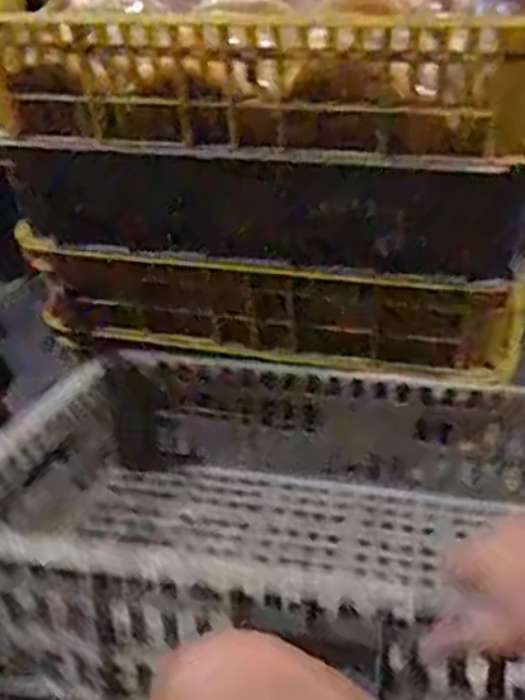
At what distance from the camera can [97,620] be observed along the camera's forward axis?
1.850 ft

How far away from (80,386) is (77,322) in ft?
0.644

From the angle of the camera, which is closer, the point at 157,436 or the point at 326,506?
the point at 326,506

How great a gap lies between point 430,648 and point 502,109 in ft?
1.527

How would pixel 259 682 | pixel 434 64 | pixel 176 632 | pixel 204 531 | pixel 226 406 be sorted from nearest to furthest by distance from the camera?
1. pixel 259 682
2. pixel 176 632
3. pixel 434 64
4. pixel 204 531
5. pixel 226 406

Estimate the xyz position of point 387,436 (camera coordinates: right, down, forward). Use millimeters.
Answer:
(136, 95, 889)

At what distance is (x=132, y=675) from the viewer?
1.877ft

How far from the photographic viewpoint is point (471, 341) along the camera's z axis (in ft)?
2.977

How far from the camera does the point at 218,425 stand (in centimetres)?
93.3

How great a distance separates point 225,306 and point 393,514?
0.305 m

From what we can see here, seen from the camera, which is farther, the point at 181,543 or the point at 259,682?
the point at 181,543

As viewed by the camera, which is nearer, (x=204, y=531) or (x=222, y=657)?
(x=222, y=657)

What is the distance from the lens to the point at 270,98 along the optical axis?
781 millimetres

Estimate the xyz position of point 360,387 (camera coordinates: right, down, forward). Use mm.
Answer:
(105, 40, 875)

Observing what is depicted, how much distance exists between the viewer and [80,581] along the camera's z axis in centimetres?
55.2

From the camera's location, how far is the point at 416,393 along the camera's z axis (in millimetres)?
866

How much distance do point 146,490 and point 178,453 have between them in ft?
0.297

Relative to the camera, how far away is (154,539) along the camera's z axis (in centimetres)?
79.4

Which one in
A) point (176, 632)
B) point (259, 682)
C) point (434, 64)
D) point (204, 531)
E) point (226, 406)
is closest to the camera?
point (259, 682)

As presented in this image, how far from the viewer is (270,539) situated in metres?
0.800

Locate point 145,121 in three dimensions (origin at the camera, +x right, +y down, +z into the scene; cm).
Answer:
(-11.8, -23.0, 83.1)

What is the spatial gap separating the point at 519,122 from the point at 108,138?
0.404 m

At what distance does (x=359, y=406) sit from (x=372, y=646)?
392 millimetres
